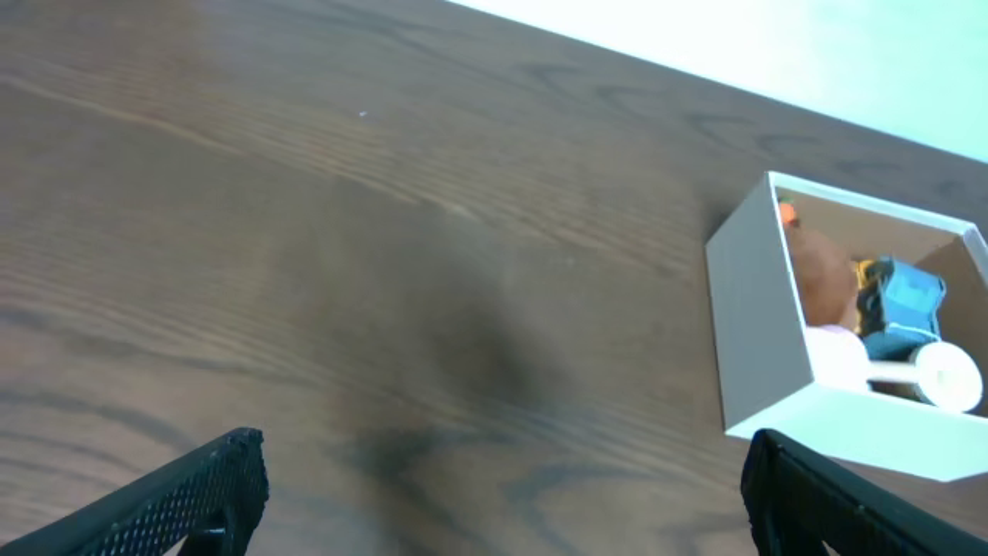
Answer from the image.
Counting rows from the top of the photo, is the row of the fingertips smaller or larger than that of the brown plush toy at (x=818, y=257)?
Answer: larger
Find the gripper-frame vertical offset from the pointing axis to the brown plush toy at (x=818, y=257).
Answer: 7.4 cm down
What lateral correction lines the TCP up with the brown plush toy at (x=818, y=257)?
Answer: 23.6 cm right
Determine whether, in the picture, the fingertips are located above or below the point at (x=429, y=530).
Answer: above
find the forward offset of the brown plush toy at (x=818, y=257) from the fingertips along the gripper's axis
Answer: about 26.5 cm
